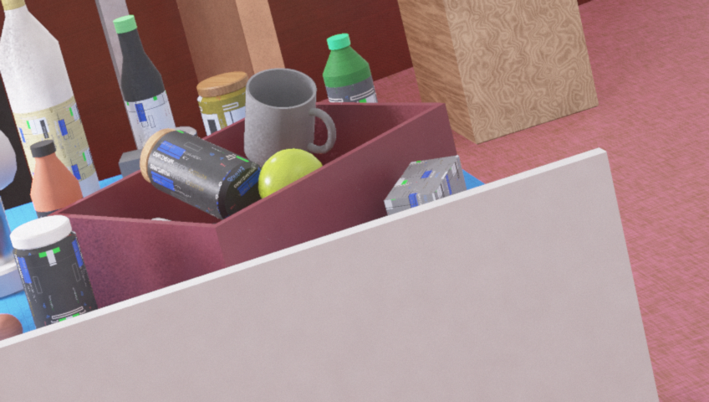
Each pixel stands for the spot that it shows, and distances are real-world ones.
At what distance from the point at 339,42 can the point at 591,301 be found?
30.94 inches

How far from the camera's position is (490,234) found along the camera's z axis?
206.0 cm

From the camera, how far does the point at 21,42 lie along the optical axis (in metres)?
2.776

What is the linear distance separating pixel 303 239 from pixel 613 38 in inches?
131.78

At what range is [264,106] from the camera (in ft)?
8.136

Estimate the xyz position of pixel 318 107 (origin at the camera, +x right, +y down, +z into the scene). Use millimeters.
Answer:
(-46, -120, 2596)

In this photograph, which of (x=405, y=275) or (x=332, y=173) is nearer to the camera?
(x=405, y=275)

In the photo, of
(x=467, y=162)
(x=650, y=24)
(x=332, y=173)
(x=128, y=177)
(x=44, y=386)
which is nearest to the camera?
(x=44, y=386)

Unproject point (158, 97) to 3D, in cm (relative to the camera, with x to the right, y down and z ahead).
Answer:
(-28.2, -14.8, 288.8)

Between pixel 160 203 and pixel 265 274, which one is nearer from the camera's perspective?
pixel 265 274

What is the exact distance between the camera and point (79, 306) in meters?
2.249

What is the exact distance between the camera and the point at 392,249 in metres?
2.035

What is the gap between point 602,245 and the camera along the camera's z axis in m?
2.098

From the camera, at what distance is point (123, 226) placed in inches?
90.73

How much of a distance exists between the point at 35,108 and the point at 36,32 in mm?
105

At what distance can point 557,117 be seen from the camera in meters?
4.890

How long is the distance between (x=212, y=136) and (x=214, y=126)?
34.0 cm
